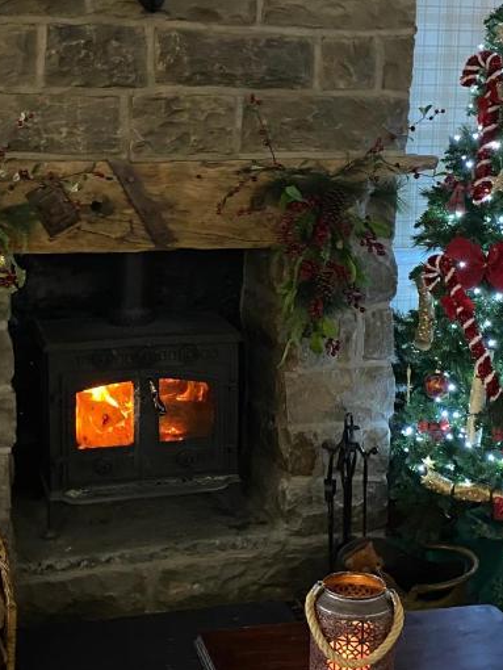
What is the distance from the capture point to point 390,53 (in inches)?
129

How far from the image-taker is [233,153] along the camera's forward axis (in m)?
3.18

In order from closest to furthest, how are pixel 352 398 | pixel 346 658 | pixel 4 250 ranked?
pixel 346 658 → pixel 4 250 → pixel 352 398

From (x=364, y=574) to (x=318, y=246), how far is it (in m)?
1.14

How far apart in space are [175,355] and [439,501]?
3.14 ft

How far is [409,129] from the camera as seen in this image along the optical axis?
132 inches

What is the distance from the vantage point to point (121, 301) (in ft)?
11.2

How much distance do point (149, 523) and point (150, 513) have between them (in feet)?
0.28

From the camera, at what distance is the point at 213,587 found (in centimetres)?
342

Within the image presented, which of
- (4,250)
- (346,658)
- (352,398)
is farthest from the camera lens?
(352,398)

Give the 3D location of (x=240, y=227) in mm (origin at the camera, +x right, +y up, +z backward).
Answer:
(-31, 313, -3222)

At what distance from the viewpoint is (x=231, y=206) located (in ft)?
10.5

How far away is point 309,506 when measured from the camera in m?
3.48

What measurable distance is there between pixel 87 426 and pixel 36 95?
3.31ft

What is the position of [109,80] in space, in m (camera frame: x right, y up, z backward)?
(-0.39, 0.70, -3.02)

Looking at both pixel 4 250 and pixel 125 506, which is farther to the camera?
pixel 125 506

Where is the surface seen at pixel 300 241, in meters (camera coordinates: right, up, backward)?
(0.14, 0.27, -3.13)

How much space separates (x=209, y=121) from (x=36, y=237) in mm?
592

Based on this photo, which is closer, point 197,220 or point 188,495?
point 197,220

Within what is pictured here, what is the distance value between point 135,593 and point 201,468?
430 millimetres

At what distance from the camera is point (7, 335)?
10.2 feet

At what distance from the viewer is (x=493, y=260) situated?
10.9 ft

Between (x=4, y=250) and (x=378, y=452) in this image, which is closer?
(x=4, y=250)
